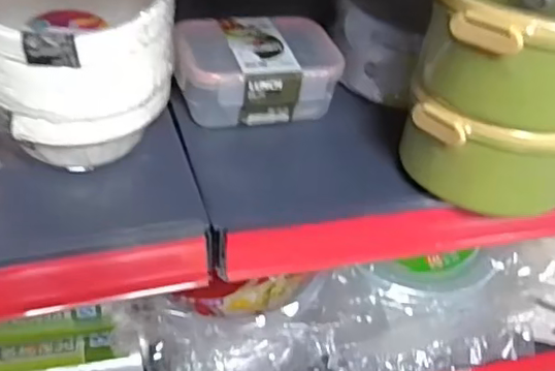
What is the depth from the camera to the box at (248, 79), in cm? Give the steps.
Opposite edges: (174, 75), (344, 67)
Real span parallel to the image plane ≈ 16.3 cm
Span in pixels = √((344 - 174)² + (75 - 67)²) = 170 px
Focal length ≈ 630 px
Distance = focal length × real span / span in pixels = 630 × 16.3 / 170 = 60.4 cm
